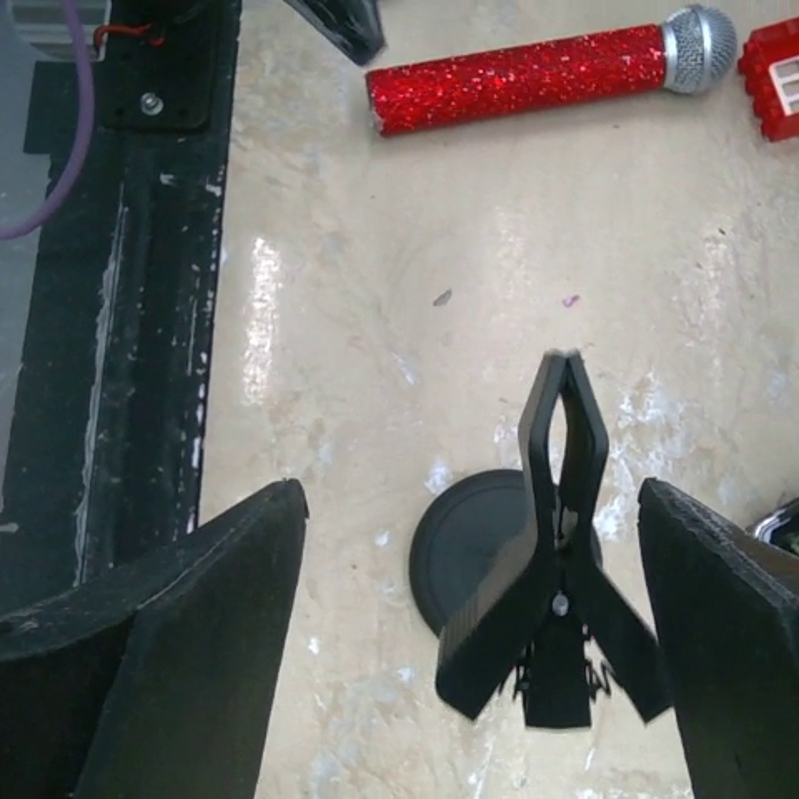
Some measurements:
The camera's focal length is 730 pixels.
How far is the black clip from my fingertips?
=> About 22mm
how far left-right is the red glitter microphone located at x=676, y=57 relative to the hand
=> 125mm to the right
How far does the arm still need to advance before the fingertips are even with the red glitter microphone?
=> About 375mm
